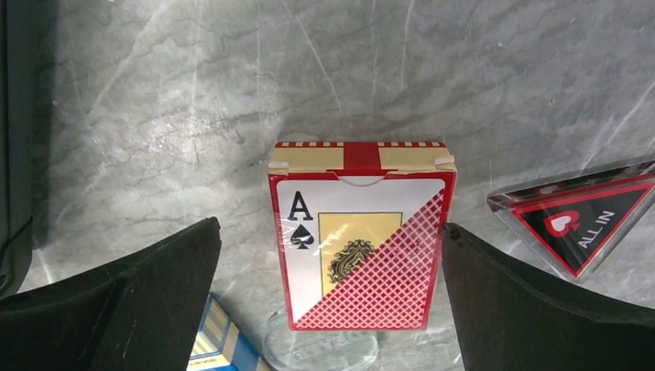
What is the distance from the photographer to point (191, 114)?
0.15 metres

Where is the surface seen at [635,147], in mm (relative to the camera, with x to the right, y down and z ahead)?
(121, -15, 150)

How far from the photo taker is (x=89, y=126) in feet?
0.50

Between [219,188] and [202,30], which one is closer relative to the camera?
[202,30]

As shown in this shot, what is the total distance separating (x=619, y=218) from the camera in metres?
0.16

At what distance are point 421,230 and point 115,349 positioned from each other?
105 mm

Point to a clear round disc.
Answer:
(322, 351)

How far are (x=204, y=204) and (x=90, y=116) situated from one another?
0.05m

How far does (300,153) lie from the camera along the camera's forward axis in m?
0.15

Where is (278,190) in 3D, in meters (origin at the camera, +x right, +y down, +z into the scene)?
(-0.017, 0.002, 0.141)

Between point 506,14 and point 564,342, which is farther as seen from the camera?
point 506,14

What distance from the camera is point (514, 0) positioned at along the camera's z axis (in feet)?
0.40

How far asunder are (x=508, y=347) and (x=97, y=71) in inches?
5.97

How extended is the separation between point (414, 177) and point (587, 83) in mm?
71

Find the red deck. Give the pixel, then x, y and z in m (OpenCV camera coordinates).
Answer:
(359, 237), at (0.012, 0.020, 0.153)

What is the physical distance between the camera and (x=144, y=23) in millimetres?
130

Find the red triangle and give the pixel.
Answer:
(584,213)

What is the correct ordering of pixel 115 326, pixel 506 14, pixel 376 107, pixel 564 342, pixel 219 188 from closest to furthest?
pixel 564 342
pixel 115 326
pixel 506 14
pixel 376 107
pixel 219 188

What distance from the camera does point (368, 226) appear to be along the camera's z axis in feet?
0.49

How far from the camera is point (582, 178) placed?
15.8 cm
